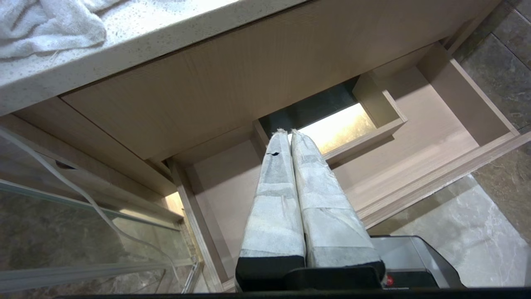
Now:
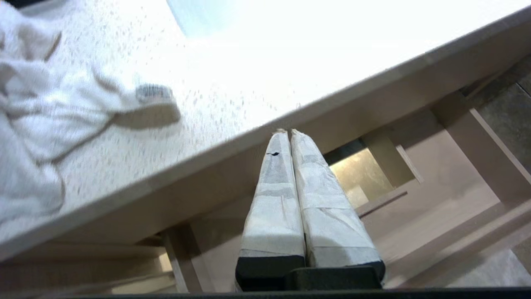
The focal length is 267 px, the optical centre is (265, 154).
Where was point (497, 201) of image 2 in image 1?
[475, 145]
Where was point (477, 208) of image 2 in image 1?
[458, 151]
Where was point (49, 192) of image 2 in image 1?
[96, 27]
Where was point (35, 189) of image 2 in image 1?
[85, 23]
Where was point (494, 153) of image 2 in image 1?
[472, 99]
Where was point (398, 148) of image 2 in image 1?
[385, 92]
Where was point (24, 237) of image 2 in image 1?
[75, 65]
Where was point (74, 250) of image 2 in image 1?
[98, 140]
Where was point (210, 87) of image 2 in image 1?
out of view
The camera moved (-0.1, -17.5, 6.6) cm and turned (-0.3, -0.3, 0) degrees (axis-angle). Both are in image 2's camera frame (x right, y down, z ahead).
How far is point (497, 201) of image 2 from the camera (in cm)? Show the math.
In image 1: (475, 145)
Lens distortion: small
With the camera's turn undone = (475, 145) rotated by (0.3, 0.3, 0) degrees = (477, 144)
Parallax in y = 144 - 201 = -57 px
Pixels from centre = 144 - 154 = -10 px
Depth = (focal length * move down - pixels from centre * move ahead) / parallax = (267 * (-17.5) - (-10) * 6.6) / (-57) = (-4672.5 - (-66)) / (-57) = -4606.5 / (-57) = 80.8 cm
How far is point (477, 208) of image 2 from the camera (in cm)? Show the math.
In image 1: (458, 151)
Lens distortion: small
With the camera's turn undone = (458, 151) rotated by (0.3, 0.3, 0) degrees = (460, 150)
Parallax in y = 150 - 208 = -58 px
Pixels from centre = 150 - 154 = -4 px
Depth = (focal length * move down - pixels from centre * move ahead) / parallax = (267 * (-17.5) - (-4) * 6.6) / (-58) = (-4672.5 - (-26.4)) / (-58) = -4646.1 / (-58) = 80.1 cm
